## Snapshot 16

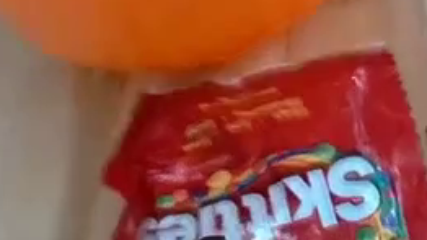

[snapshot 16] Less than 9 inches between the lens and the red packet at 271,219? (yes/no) yes
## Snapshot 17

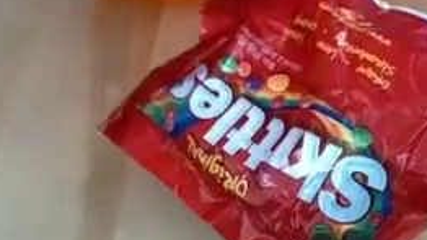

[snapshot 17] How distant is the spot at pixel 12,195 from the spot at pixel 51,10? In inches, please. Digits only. 2.0
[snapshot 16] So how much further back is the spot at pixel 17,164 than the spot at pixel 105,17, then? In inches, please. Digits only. 1.2
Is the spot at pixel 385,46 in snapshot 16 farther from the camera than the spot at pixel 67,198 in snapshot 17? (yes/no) yes
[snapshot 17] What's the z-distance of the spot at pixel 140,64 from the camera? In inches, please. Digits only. 4.9
